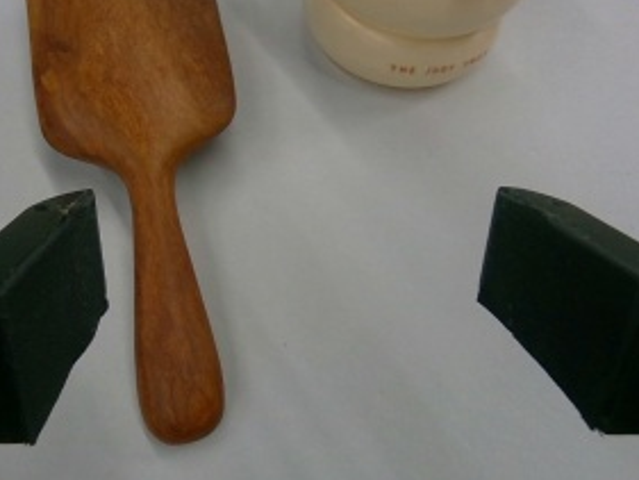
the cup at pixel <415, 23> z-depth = 22.0 cm
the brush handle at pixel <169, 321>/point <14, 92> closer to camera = the brush handle at pixel <169, 321>
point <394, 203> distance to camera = 23.2 cm
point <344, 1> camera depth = 22.4 cm
